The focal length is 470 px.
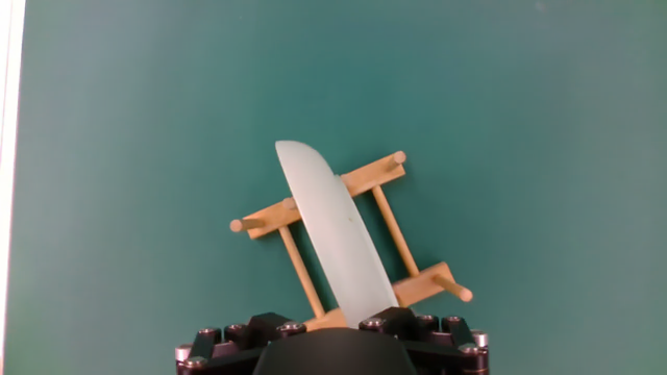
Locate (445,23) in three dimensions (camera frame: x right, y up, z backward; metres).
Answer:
(0.105, 0.166, -0.460)

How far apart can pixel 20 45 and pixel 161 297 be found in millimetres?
286

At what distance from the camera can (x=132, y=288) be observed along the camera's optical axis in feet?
1.486

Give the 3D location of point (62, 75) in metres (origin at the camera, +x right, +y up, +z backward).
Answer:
(-0.271, 0.117, -0.464)

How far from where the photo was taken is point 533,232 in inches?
17.63

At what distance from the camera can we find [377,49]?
46.0 cm

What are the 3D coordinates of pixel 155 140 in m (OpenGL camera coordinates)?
(-0.177, 0.053, -0.459)

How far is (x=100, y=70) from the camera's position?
0.464m

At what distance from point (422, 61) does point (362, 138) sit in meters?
0.095

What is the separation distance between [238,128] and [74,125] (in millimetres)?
160

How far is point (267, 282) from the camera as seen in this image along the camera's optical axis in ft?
1.479

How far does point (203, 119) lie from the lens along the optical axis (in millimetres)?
459

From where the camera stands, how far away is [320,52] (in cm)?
46.1

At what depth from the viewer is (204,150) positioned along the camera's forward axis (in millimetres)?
457

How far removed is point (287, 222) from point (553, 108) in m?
0.277

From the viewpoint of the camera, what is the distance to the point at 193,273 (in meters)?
0.452

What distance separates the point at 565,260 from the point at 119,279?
42.5 cm

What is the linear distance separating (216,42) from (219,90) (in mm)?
48
